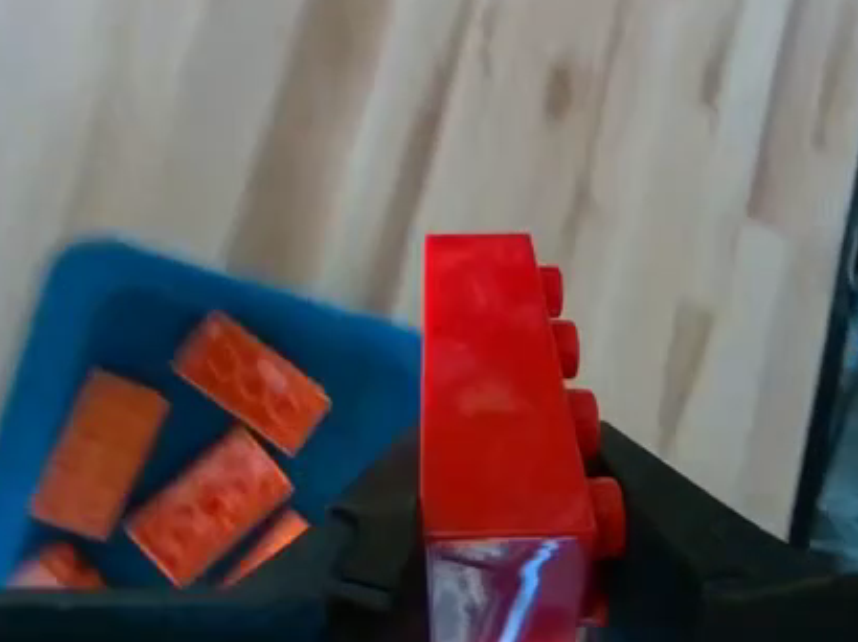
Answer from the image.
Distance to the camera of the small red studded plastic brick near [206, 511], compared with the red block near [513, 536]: farther.
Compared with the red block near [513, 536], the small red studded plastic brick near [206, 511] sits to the left in the photo.
